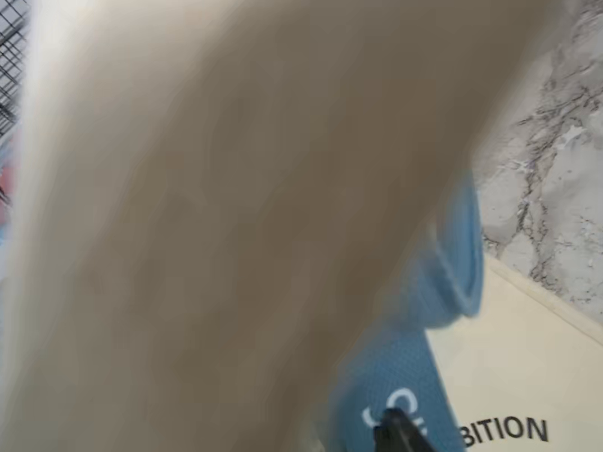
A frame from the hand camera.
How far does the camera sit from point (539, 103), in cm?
About 44.3cm.

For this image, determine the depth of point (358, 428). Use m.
About 0.132m.

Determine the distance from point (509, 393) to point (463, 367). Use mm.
About 33mm.

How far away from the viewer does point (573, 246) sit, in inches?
About 13.9in.

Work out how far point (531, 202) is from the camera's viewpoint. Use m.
About 0.386m.

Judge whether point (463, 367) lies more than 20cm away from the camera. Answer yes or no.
Yes.

